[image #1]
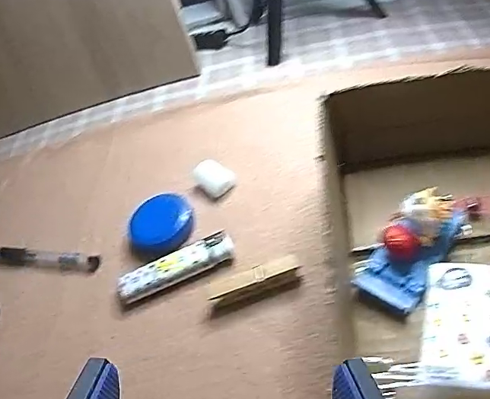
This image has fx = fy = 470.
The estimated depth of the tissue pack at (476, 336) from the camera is 19.4 centimetres.
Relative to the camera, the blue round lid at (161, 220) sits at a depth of 33.9 centimetres.
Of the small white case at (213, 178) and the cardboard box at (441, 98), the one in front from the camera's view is the cardboard box.
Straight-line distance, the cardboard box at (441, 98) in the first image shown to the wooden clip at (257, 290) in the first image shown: 17.7 centimetres.
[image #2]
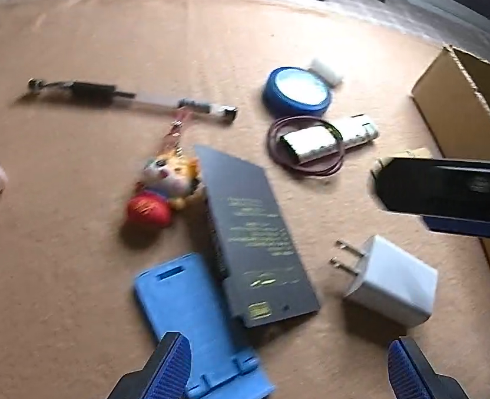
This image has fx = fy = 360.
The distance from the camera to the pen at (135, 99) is 22.6 centimetres.
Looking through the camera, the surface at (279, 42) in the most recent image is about 30.7 centimetres away.
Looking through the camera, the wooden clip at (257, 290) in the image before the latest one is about 28.8 centimetres away.
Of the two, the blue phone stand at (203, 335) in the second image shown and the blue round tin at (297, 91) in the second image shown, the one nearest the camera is the blue phone stand.
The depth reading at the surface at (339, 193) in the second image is 22.8 centimetres.
